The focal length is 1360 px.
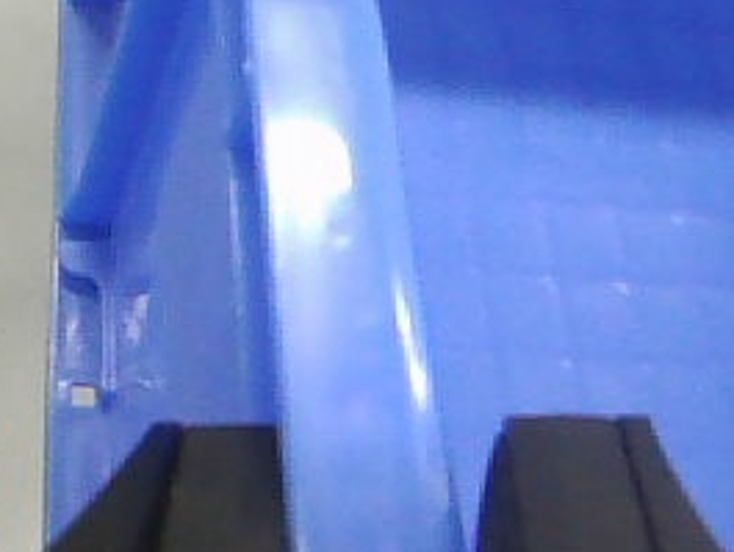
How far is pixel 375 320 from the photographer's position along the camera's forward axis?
4.26 inches

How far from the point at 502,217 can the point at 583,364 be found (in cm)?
4.1

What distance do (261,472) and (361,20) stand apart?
44 millimetres

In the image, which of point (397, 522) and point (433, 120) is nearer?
point (397, 522)

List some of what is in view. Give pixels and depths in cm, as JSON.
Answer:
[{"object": "blue bin", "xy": [710, 281], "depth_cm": 35.5}]

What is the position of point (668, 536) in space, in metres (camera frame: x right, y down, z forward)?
(0.021, 0.018, 0.097)

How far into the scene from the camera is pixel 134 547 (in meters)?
0.095

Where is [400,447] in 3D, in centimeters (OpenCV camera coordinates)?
(0.3, 1.3, 11.1)

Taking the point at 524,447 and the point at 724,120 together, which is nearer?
the point at 524,447

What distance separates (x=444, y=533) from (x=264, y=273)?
2.5 centimetres

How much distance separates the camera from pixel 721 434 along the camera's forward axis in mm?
333

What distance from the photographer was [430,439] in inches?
4.48

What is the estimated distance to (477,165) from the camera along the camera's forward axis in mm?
347

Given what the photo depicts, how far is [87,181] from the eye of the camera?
0.974 feet

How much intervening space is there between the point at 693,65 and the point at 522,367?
0.118m

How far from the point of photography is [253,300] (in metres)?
0.112

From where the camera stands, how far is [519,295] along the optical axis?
333 mm

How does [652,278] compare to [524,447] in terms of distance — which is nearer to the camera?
[524,447]
